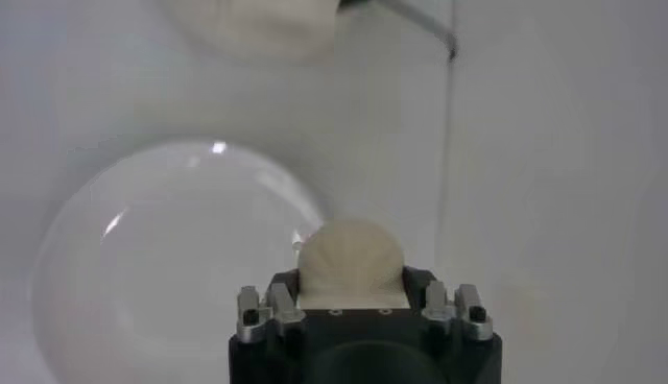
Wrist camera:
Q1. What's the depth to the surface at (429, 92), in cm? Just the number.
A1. 53.6

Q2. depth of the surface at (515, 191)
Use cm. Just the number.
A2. 59.5

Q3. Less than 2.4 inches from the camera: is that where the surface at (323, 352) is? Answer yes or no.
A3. no

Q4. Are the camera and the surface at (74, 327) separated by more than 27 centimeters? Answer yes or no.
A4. yes

